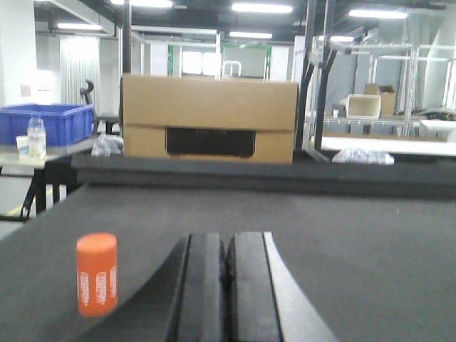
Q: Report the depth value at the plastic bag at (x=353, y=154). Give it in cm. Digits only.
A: 174.1
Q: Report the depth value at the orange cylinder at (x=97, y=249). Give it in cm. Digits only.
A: 41.6
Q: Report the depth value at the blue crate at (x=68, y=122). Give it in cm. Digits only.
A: 164.0
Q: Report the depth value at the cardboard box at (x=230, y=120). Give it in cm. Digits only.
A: 95.0
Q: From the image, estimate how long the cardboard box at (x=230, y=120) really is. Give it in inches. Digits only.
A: 18.3
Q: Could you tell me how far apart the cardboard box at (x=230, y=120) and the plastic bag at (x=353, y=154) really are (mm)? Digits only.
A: 1009
